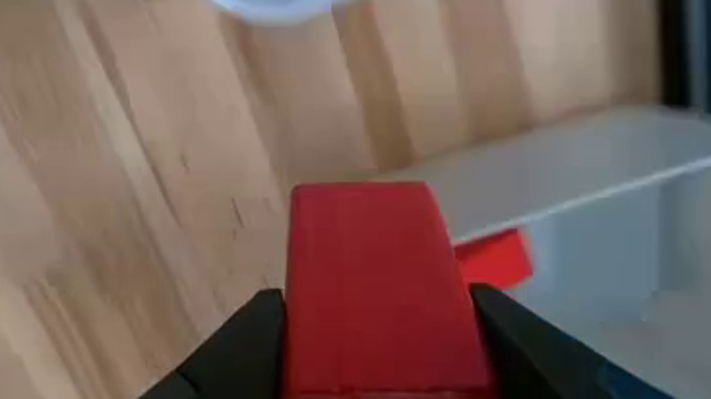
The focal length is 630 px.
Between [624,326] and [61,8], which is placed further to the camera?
[624,326]

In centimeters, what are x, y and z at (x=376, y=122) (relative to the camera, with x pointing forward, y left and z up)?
(27.4, -0.9, 3.3)

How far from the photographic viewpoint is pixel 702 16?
0.281m

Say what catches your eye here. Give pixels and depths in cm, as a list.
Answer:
- red block [382,322]: 8.9 cm

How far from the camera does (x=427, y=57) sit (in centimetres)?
26.9

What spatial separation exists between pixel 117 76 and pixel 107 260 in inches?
3.11

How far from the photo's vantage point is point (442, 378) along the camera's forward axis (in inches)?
3.17

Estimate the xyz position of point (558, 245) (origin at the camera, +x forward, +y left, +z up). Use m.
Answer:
(0.324, -0.102, -0.023)

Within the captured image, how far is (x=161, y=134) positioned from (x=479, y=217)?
0.422ft

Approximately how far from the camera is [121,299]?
10.62 inches

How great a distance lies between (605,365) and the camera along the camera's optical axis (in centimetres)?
7.7

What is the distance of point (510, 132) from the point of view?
295 mm

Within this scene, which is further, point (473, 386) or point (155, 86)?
point (155, 86)

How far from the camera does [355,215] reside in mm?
114

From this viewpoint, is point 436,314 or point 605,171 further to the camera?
point 605,171

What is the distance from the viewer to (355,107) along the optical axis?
26.8 centimetres

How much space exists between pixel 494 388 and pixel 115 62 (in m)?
0.202
